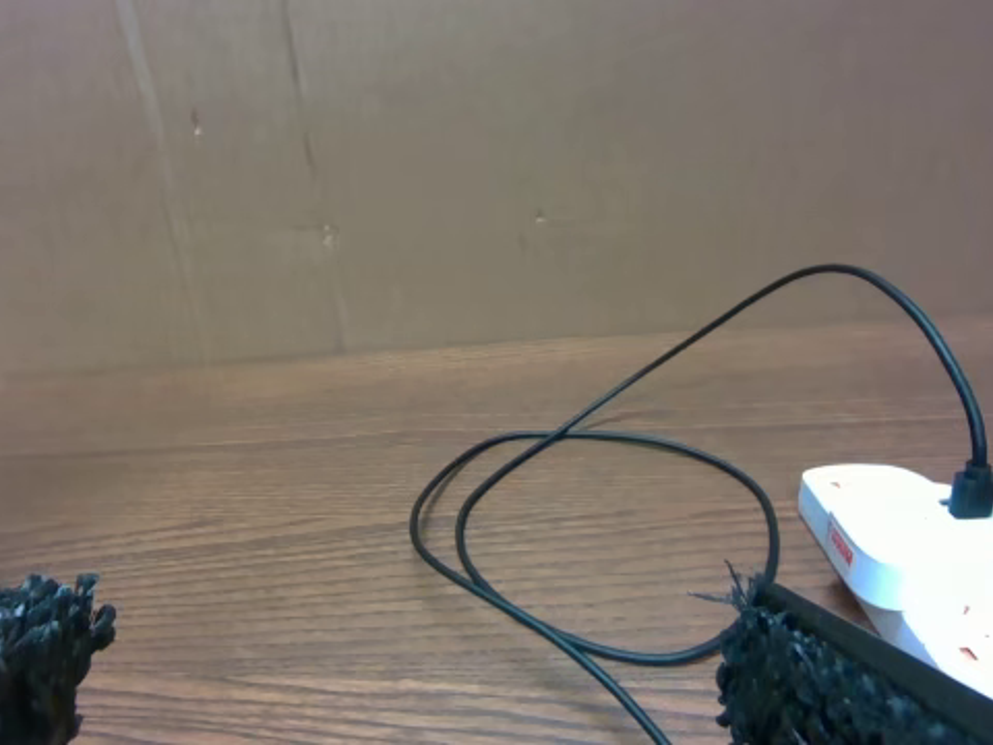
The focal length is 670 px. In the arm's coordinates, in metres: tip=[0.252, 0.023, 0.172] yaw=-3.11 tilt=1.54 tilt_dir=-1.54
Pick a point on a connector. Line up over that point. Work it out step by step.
Connector: pixel (975, 483)
Where the gripper would land: below the picture
Error right in the picture: about 0.225 m
Error up in the picture: about 0.164 m
Picture right, in the arm's axes = (cos(yaw), sin(yaw)) = (cos(-3.11), sin(-3.11)) = (-1.000, -0.032)
Picture up, in the arm's axes = (-sin(yaw), cos(yaw)) = (0.032, -1.000)
Move = error right * picture right + error up * picture up = 0.225 * (-1.000, -0.032) + 0.164 * (0.032, -1.000) = (-0.220, -0.171) m
Goal = tip + move = (0.252, 0.023) + (-0.220, -0.171) = (0.032, -0.148) m
Length of the move = sqrt((-0.220)^2 + (-0.171)^2) = 0.279 m
Already lined up (within 0.02 m)? 0.279 >= 0.02, so no
